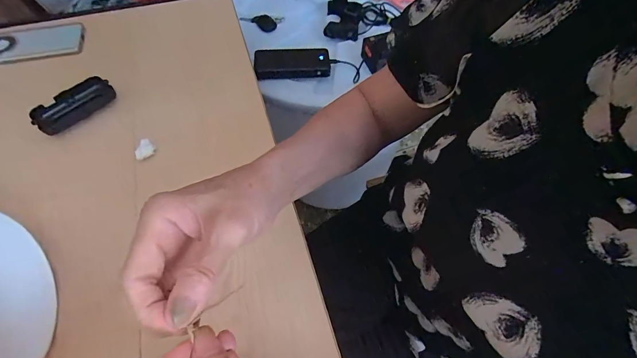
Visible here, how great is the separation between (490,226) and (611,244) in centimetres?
6.3

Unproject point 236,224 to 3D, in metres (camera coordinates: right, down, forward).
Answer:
(-0.053, 0.029, 0.208)

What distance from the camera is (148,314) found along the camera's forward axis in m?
0.188

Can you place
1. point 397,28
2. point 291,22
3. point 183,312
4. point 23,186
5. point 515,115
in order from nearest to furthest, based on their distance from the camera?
point 183,312, point 515,115, point 397,28, point 23,186, point 291,22

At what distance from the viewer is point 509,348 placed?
23.6 centimetres

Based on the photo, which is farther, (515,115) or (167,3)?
(167,3)

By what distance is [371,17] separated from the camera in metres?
0.777

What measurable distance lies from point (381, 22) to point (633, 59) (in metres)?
0.683

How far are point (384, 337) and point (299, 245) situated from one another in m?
0.190

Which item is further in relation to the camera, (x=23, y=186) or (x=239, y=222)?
(x=23, y=186)

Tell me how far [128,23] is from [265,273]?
573 mm

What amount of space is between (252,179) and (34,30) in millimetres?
635

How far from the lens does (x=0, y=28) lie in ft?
1.892

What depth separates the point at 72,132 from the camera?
476mm

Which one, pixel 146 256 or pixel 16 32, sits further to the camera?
pixel 16 32

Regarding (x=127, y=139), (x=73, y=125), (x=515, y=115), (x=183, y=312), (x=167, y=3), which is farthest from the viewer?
(x=167, y=3)

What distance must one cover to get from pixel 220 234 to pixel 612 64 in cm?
24.2

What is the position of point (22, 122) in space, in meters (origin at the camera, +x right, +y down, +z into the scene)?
(-0.417, -0.080, 0.454)

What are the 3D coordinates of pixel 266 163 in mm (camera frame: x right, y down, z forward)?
(-41, -12, 256)

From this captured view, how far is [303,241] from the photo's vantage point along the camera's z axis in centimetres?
38.8

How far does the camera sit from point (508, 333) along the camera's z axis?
23.6cm

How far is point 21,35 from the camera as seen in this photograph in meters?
0.574

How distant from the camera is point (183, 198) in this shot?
0.214m
